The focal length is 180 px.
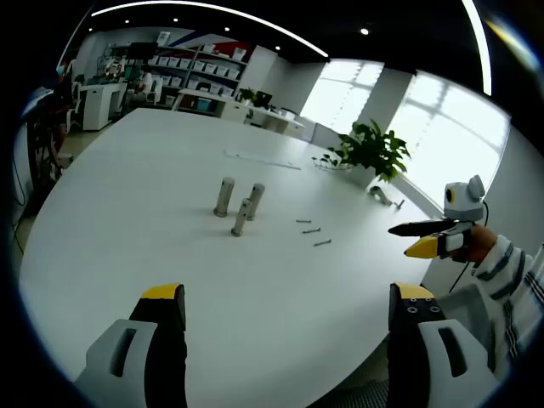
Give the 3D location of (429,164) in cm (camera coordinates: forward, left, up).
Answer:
(174.8, -191.5, 57.9)

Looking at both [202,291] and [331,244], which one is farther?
[331,244]

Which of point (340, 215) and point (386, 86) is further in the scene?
point (386, 86)

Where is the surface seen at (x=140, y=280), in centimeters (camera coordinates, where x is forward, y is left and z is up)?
(14.6, 16.5, -8.2)

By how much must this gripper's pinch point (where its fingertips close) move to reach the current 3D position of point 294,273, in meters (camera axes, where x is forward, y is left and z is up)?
(0.150, -0.013, -0.041)

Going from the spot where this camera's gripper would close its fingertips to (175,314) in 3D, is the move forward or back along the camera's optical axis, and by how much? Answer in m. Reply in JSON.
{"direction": "back", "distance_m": 0.050}

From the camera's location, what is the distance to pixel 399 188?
207.8cm

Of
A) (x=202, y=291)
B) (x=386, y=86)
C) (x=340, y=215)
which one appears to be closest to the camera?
(x=202, y=291)

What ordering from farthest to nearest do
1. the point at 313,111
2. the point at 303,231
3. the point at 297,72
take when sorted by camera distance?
1. the point at 297,72
2. the point at 313,111
3. the point at 303,231

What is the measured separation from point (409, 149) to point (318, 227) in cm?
242.7

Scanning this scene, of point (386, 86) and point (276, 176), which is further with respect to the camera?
point (386, 86)

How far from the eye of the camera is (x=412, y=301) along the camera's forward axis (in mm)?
73

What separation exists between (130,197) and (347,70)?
3.88 meters

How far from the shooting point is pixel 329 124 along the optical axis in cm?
305.2

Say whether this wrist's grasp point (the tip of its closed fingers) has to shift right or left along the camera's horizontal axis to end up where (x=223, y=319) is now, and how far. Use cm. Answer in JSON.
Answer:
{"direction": "left", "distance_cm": 7.0}

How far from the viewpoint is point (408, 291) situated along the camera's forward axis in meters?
0.08

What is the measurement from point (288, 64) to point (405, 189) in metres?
4.51

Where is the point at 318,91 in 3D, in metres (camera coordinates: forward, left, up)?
(3.193, -0.727, 2.480)

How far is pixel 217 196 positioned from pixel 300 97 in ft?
13.71

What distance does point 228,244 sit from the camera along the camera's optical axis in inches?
10.13

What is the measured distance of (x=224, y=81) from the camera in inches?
143.19

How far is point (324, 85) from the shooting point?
3060mm

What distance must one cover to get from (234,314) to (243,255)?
3.75 inches

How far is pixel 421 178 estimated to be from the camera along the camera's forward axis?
73.46 inches

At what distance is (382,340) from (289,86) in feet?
16.30

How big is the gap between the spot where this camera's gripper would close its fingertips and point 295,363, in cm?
12.0

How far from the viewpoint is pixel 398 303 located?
77mm
